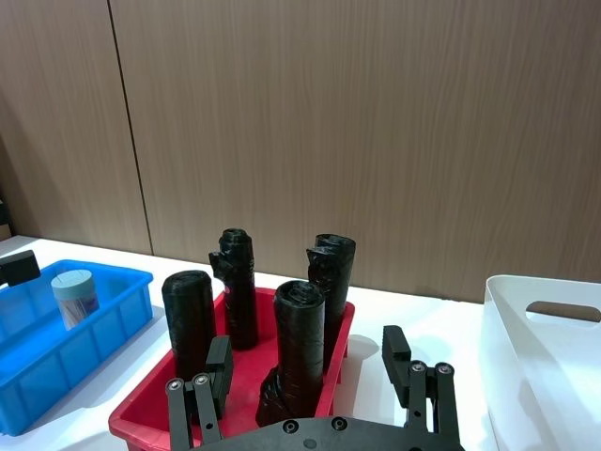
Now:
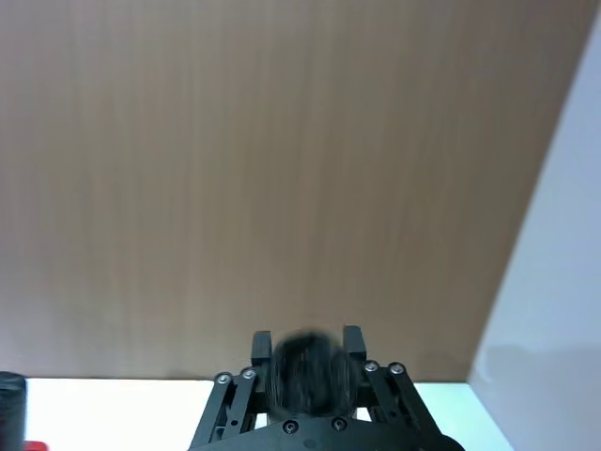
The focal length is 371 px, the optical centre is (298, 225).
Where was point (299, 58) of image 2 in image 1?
out of view
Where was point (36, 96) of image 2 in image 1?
[344, 39]
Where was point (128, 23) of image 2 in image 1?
out of view
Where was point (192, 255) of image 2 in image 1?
[456, 173]
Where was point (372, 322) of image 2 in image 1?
out of view
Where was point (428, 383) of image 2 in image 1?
out of view
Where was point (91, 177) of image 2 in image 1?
[377, 103]
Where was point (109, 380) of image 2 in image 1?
[366, 289]
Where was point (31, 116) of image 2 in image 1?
[338, 56]
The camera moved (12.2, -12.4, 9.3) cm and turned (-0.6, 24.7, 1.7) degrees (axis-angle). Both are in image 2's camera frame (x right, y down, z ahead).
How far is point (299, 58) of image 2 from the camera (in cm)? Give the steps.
Match in image 1: out of view, so can't triangulate
Estimated depth: about 40.7 cm
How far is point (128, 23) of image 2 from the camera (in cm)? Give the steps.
Match in image 1: out of view, so can't triangulate
Estimated depth: about 38.0 cm
